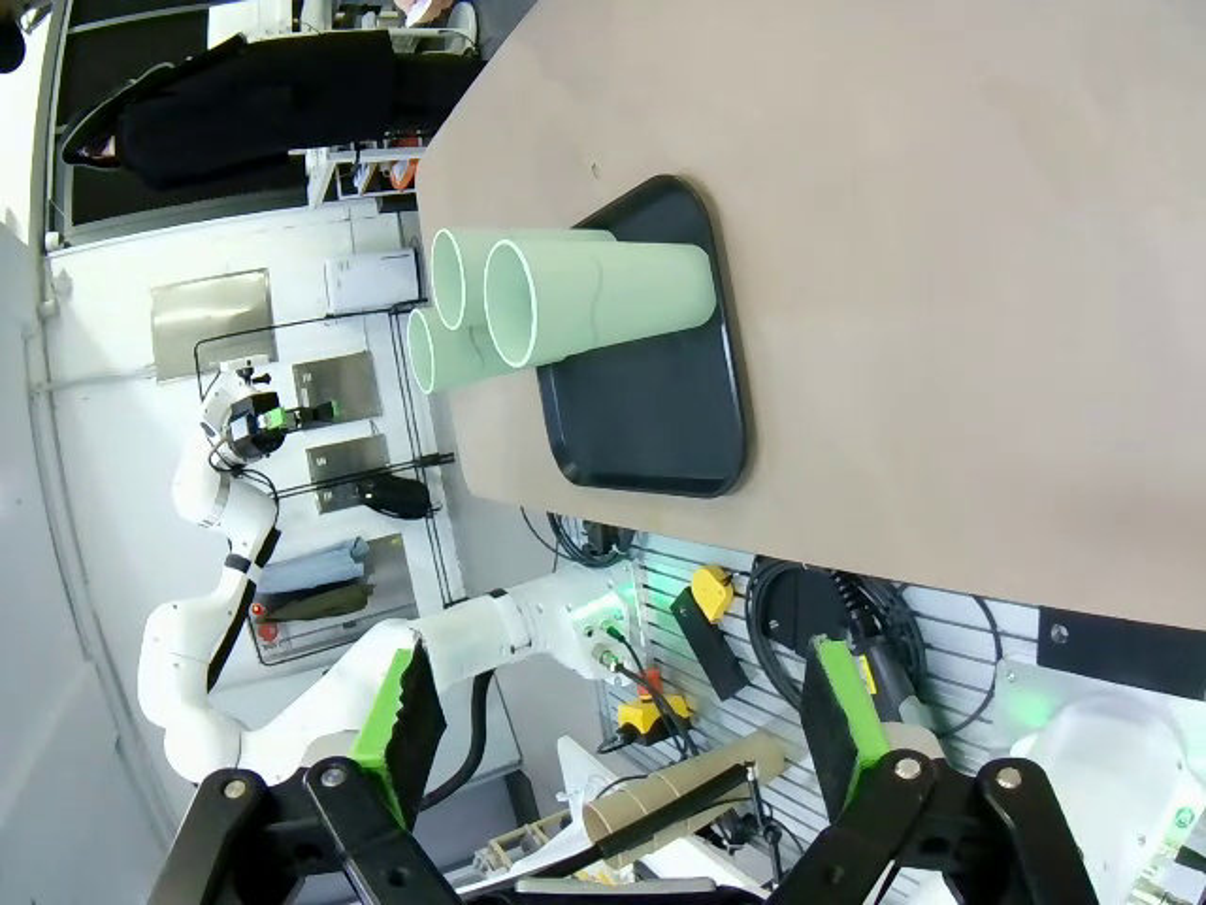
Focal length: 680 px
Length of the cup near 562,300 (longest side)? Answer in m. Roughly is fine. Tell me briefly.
About 0.17 m, I think.
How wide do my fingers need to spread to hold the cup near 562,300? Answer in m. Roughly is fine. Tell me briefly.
Just about 0.07 m.
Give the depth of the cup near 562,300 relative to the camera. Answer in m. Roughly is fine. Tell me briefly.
Around 0.43 m.
